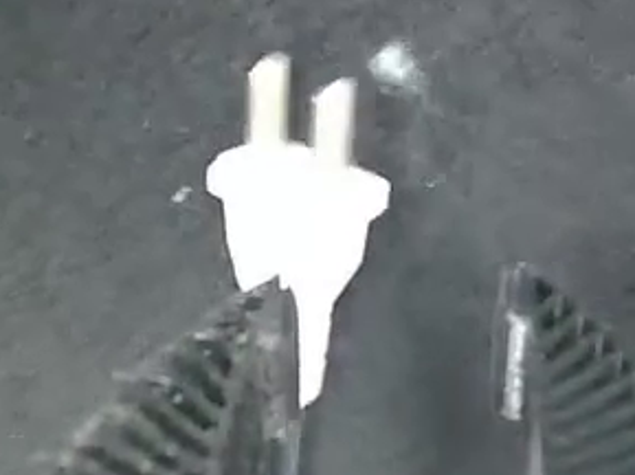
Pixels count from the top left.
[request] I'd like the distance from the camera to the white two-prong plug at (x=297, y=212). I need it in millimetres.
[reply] about 144 millimeters
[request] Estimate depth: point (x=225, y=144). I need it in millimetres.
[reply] about 149 millimeters
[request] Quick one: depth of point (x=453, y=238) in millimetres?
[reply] about 156 millimeters
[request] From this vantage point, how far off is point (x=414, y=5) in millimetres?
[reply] about 145 millimeters
